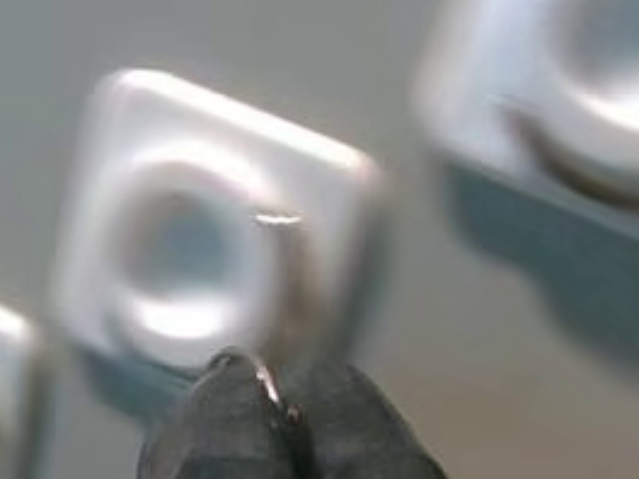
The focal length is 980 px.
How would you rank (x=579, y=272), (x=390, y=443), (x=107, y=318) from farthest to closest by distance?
(x=107, y=318) > (x=579, y=272) > (x=390, y=443)

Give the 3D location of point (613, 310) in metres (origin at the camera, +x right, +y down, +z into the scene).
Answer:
(0.030, 0.008, 0.104)

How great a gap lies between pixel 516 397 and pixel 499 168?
25 millimetres

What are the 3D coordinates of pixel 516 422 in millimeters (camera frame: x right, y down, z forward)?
(22, 20, 110)

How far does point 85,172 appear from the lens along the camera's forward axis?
127 millimetres

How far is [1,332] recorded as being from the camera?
14.1 centimetres

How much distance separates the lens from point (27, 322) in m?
0.139

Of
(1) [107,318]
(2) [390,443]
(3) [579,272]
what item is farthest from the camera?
(1) [107,318]

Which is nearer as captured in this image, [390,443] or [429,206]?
[390,443]

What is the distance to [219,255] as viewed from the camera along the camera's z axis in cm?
12.0

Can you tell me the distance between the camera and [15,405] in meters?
0.142

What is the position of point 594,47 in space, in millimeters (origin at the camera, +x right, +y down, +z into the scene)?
(25, -18, 97)

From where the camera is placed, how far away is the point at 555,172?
10.3cm

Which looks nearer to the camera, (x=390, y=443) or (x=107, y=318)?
(x=390, y=443)

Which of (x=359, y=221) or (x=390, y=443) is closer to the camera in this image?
(x=390, y=443)

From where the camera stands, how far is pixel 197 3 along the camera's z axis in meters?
0.118

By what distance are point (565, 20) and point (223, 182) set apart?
4.2 cm

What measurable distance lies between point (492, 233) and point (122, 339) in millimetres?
52

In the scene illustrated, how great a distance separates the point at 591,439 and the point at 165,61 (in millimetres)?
66

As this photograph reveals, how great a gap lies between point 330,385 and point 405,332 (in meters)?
0.016

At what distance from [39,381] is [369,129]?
0.063m

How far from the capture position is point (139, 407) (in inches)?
5.15

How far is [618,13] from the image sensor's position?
0.096m
